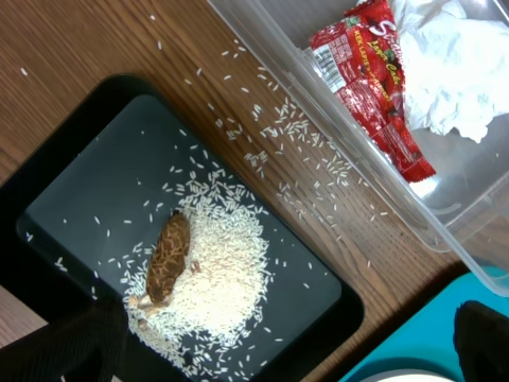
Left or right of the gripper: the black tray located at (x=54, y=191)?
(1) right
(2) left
2
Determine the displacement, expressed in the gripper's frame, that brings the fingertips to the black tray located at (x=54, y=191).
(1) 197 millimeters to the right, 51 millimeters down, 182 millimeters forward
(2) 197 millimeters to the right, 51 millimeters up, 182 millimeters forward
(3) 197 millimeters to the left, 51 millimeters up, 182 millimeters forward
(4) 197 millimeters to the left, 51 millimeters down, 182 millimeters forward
4
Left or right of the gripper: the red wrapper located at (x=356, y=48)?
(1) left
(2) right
2
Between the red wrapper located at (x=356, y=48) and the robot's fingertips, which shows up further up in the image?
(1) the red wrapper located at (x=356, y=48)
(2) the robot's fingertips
1
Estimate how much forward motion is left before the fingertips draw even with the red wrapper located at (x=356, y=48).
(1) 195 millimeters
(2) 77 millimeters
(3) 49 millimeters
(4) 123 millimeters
1
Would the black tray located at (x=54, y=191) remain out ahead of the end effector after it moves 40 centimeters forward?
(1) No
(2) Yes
1
